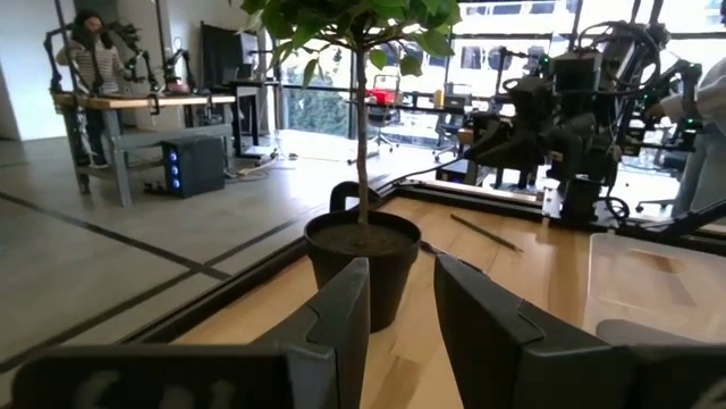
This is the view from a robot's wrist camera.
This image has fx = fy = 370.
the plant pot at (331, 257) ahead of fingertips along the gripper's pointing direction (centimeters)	20.6
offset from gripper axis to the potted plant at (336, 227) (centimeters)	4.6 left / 10.8 down
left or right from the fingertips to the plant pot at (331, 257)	left
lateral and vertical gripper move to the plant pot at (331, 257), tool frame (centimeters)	4.3 left / 10.2 down
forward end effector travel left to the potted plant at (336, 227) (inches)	11.4
